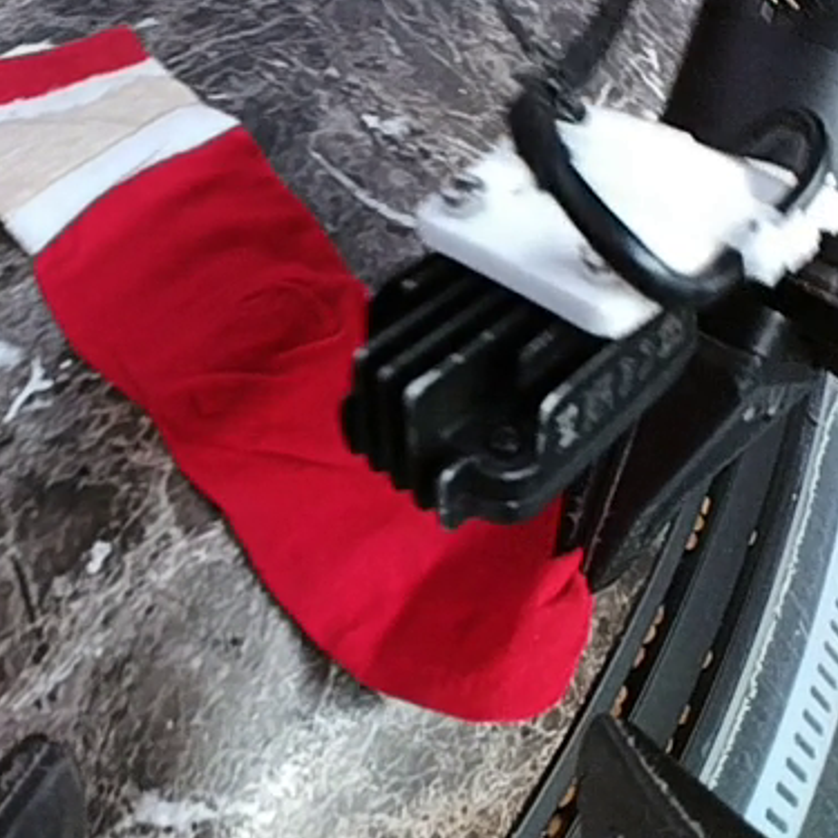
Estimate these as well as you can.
For the next grasp on the sock at pixel [195, 284], shift left or shift right?
Left.

depth from camera for the sock at pixel [195, 284]
~0.207 m.

